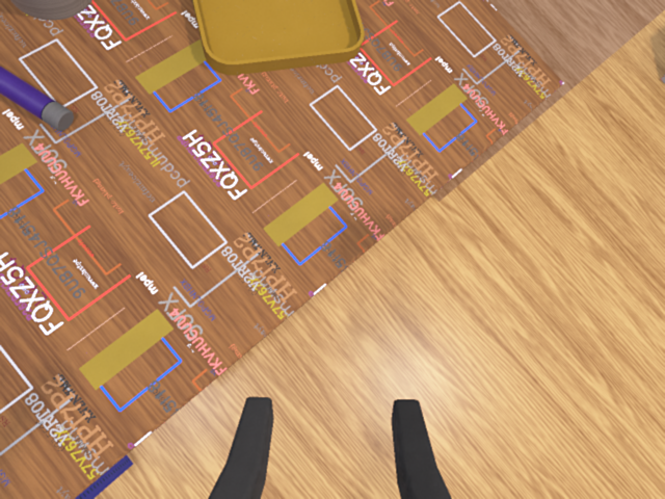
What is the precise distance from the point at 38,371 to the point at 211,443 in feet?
2.96

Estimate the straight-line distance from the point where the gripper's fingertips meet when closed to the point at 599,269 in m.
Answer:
1.51

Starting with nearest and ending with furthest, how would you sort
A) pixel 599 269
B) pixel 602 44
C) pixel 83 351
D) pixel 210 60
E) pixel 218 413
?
1. pixel 83 351
2. pixel 210 60
3. pixel 602 44
4. pixel 218 413
5. pixel 599 269

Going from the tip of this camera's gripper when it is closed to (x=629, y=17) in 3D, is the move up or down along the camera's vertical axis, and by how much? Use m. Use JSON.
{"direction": "up", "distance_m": 0.377}

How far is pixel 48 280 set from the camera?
0.32 meters

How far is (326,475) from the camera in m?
1.15

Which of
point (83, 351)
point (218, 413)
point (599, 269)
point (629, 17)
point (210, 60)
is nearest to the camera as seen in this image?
point (83, 351)

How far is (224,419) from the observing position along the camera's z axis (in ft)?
3.72

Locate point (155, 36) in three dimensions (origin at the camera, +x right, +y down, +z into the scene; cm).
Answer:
(-13.7, -16.5, 37.1)

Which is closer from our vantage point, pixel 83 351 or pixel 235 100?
pixel 83 351

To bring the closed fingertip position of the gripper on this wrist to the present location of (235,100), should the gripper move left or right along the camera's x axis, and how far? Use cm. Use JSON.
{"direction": "left", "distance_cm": 7.5}

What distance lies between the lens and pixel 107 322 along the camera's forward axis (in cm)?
31.6

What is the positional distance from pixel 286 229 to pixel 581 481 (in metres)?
1.29

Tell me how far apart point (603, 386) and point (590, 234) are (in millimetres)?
441

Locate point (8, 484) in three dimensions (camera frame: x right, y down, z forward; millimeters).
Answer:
(-192, 140, 284)

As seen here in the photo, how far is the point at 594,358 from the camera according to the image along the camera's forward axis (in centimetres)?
134.8

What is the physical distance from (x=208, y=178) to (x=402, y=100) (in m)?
0.17

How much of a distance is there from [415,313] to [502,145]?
49.0 centimetres

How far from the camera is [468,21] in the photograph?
16.97 inches

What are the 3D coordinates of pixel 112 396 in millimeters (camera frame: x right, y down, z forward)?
(-140, 94, 306)

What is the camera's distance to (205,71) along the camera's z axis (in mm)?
372

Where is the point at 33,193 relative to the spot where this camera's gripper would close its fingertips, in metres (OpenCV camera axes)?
(-0.204, -0.084, 0.191)

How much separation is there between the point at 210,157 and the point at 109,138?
0.235 feet

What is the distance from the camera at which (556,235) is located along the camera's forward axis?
1421 millimetres

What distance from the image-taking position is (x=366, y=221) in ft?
1.20

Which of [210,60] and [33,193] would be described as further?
[210,60]

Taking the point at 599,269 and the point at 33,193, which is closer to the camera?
the point at 33,193
